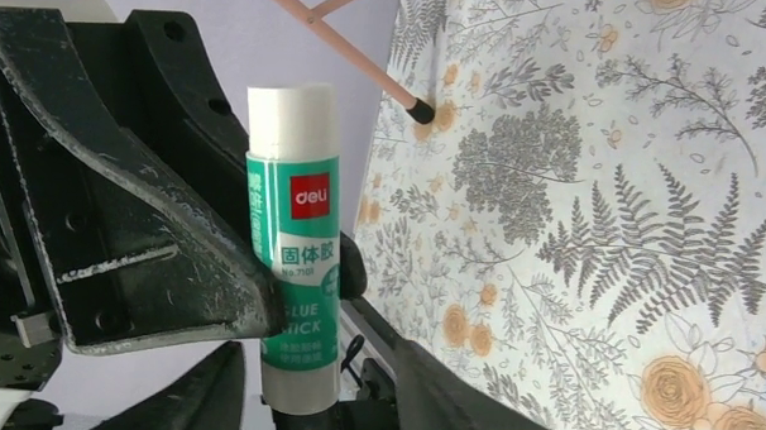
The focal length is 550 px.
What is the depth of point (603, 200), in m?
0.352
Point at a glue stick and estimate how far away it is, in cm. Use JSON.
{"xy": [292, 157], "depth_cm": 10.8}
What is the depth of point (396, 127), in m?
0.631
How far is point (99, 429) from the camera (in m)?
0.087
